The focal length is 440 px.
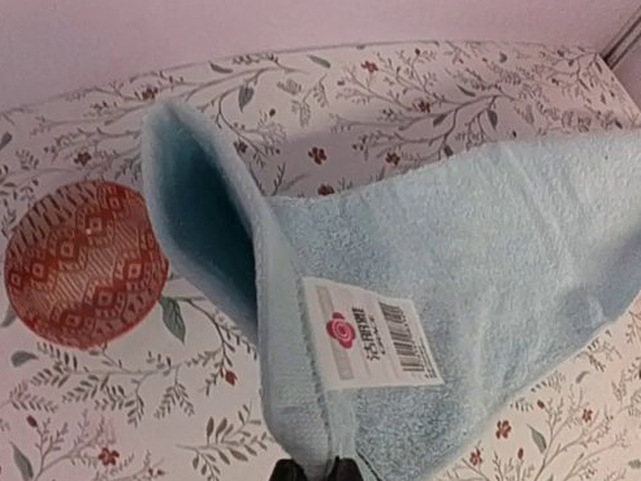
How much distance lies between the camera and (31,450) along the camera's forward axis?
24.6 centimetres

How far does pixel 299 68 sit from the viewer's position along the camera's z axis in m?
0.442

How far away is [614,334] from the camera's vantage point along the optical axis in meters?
0.395

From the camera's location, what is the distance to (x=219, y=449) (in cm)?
28.1

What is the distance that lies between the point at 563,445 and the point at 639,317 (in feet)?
0.629

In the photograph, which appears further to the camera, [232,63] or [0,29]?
[232,63]

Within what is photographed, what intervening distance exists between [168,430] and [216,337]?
3.05 inches

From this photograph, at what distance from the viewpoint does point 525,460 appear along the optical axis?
32.1 centimetres

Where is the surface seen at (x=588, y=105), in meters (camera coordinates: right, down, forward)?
(0.394, -0.200, 0.552)

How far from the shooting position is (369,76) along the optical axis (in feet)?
1.510

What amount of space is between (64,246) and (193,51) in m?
0.231

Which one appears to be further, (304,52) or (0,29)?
(304,52)

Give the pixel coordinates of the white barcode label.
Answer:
(371, 332)

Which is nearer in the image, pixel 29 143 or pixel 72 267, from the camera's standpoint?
pixel 72 267

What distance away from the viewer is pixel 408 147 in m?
0.428

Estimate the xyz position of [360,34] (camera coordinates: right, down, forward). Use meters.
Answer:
(0.046, -0.236, 0.469)

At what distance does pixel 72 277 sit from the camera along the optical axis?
11.60 inches

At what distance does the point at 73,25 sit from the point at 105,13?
31 millimetres
